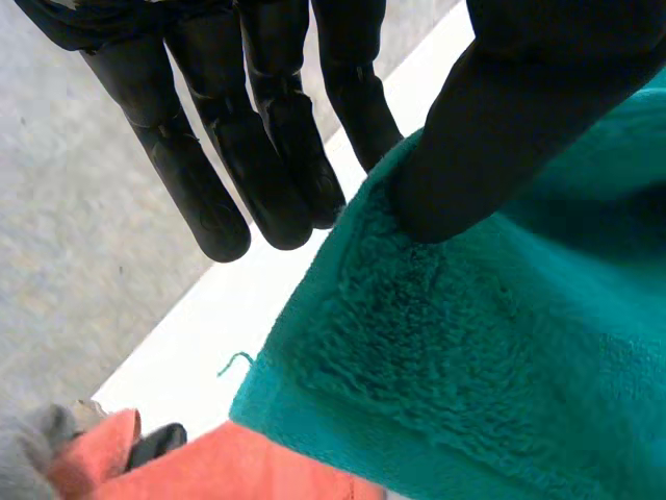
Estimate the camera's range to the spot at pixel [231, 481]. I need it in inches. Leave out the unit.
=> 10.5
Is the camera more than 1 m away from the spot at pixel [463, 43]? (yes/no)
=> no
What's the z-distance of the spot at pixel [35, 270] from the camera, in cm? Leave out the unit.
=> 55.7
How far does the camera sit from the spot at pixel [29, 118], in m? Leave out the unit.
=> 0.529
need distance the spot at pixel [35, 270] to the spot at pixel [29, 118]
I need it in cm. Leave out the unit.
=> 20.2
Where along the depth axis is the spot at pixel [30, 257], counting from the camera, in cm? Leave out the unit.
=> 55.2
